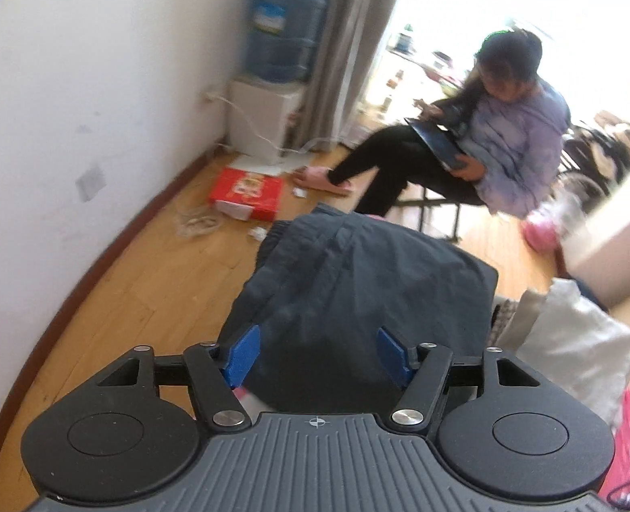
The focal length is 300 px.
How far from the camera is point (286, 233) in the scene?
0.32m

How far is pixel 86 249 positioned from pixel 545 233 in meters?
1.97

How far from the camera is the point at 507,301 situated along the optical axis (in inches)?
14.93

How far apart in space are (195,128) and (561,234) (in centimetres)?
183.4

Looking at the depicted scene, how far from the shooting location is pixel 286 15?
2.332 ft

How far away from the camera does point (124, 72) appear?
0.53 metres

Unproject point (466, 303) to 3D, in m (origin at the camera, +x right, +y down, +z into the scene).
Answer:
(0.175, 0.055, 0.315)

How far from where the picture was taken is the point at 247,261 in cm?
95.4

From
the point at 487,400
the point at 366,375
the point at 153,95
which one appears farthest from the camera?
the point at 153,95

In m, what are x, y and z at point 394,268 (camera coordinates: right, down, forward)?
(0.085, 0.014, 0.317)

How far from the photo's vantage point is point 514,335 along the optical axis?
321mm

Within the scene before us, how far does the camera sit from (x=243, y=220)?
3.368 ft

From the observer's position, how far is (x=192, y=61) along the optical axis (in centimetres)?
72.4

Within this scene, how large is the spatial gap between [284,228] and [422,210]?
89.8 centimetres

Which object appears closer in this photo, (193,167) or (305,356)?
(305,356)

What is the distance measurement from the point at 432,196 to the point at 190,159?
0.92 metres

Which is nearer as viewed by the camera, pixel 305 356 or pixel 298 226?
pixel 305 356

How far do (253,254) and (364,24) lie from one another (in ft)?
3.01

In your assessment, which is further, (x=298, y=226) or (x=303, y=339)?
(x=298, y=226)

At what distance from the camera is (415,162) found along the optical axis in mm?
772

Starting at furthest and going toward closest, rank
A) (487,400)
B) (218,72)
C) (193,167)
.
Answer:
(193,167), (218,72), (487,400)

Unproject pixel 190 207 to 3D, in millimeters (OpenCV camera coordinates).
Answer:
(-446, -173, 1010)

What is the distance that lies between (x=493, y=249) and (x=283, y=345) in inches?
51.30
